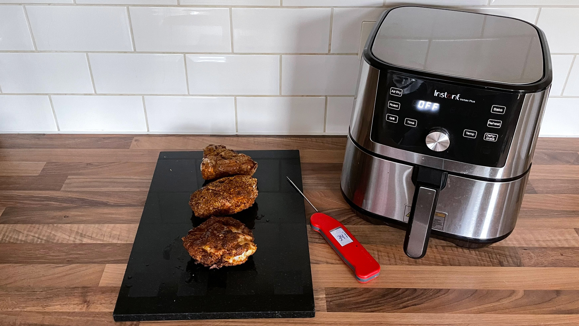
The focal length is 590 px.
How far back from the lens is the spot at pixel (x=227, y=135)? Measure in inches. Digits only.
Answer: 49.3
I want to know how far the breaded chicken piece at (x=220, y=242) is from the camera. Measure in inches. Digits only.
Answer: 34.6
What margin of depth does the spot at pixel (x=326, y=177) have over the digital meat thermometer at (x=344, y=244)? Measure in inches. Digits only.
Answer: 7.0
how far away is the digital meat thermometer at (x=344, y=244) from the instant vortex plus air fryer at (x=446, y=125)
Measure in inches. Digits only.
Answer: 9.8
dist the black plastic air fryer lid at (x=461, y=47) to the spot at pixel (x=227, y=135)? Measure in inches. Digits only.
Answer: 21.5
